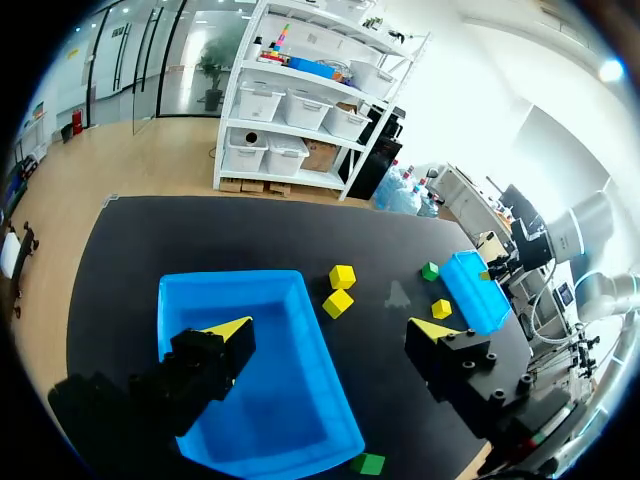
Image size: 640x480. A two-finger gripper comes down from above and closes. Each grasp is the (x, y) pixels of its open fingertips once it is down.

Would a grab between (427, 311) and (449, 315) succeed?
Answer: Yes

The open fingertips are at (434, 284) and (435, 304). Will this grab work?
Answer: No

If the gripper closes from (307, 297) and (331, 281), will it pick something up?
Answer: No

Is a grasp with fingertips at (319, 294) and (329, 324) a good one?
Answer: No

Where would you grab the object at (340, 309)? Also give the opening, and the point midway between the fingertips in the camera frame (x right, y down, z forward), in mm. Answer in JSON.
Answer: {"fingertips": [[324, 294], [346, 317]], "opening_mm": 51, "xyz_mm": [9, 95, 316]}

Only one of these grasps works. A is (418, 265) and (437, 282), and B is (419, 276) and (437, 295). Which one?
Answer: A

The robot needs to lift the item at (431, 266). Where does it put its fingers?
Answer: [[424, 262], [431, 285]]

